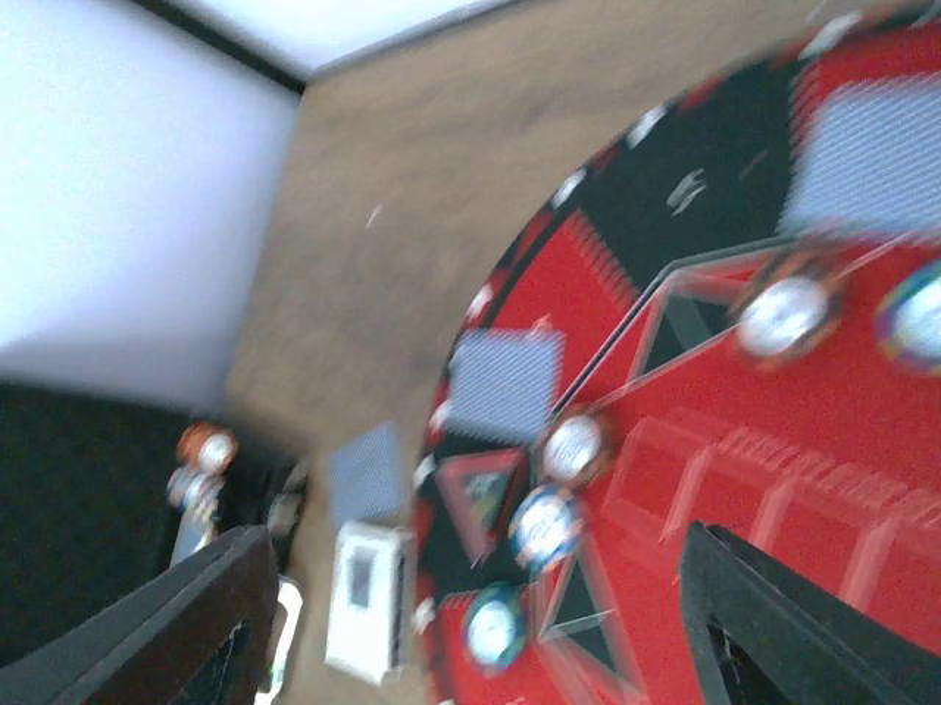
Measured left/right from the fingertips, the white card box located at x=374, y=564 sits 6.9 centimeters to the left.
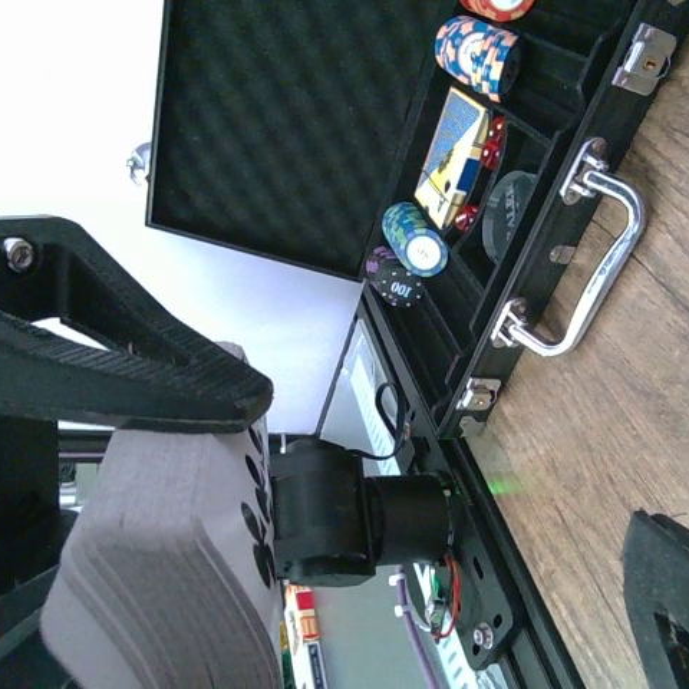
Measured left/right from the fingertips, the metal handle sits 9.4 centimeters to the right.
